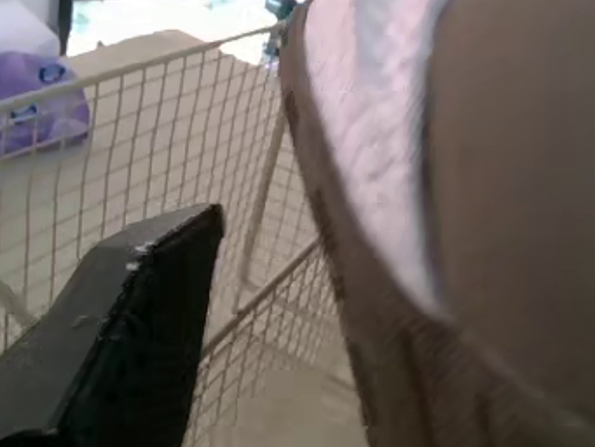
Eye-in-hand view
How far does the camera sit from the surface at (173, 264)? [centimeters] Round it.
8
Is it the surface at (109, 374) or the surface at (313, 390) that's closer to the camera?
surface at (109, 374)
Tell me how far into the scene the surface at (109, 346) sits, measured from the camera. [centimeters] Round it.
7
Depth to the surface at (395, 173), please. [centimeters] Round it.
7
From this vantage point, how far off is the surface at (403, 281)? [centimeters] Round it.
7
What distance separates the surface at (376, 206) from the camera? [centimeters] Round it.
7
